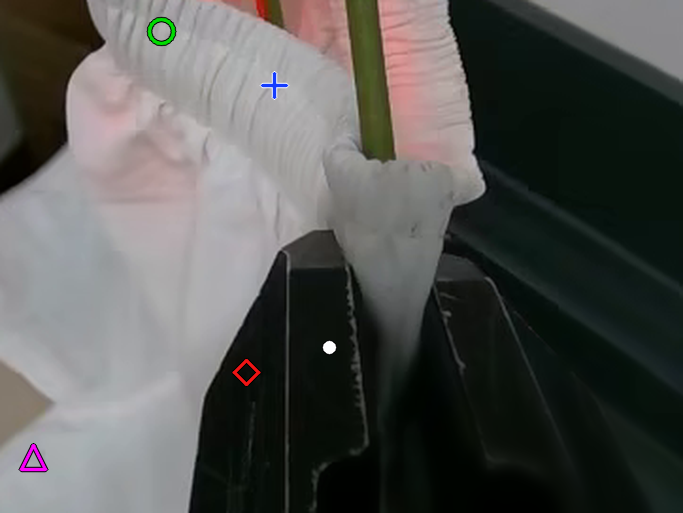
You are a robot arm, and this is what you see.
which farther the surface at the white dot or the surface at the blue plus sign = surface at the blue plus sign
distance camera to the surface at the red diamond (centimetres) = 6.5
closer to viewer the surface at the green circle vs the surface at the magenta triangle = surface at the green circle
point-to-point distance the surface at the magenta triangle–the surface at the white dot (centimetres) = 30.4
